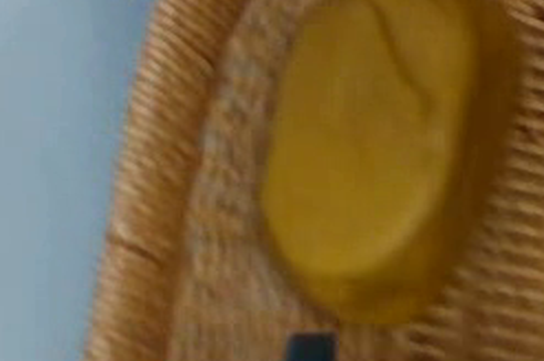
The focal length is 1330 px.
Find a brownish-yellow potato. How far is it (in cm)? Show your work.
Position in the image: (377, 139)
Endpoints: (274, 101), (494, 174)
Apparent span = √((494 − 274)² + (174 − 101)²) = 232 px
Actual span ≈ 5.8 cm
Depth = focal length × actual span ÷ apparent span = 1330 × 5.8 ÷ 232 = 33.2 cm
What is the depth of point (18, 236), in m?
0.521
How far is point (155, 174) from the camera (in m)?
0.328
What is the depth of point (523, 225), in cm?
34.8
